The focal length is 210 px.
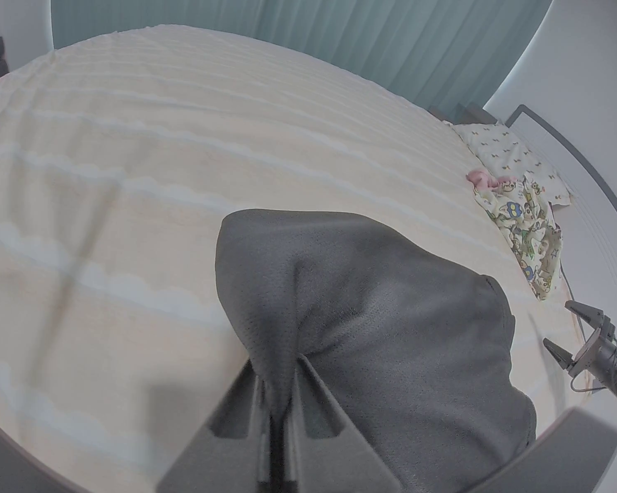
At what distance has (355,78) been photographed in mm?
787

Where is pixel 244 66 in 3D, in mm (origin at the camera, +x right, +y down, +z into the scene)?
(-126, -393, 366)

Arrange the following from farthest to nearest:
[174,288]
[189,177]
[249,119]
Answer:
[249,119]
[189,177]
[174,288]

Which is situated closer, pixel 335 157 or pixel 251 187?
pixel 251 187

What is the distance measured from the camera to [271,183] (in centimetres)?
17.8

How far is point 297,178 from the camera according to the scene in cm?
19.5

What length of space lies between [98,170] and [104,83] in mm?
227

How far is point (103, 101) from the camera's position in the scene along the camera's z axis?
0.154 metres

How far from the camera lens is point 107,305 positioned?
7.9cm

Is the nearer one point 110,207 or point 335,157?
point 110,207

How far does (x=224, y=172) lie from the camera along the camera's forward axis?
0.535 ft

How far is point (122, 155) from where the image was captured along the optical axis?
0.129 metres

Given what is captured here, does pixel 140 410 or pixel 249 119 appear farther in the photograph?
pixel 249 119

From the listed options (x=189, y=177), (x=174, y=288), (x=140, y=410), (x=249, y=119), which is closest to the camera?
(x=140, y=410)

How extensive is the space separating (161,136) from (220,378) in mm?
205

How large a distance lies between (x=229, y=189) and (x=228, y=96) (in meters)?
0.198

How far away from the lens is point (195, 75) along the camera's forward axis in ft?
0.860

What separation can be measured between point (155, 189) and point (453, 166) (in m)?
0.653

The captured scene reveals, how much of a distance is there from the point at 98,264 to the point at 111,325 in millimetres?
38

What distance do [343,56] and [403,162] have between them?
4.090 feet

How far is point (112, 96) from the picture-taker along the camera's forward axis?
0.537 ft

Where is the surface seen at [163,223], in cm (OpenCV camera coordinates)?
(-9.3, -1.5, 11.8)

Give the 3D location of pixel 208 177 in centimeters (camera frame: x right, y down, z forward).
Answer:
(-7.8, -5.5, 15.4)
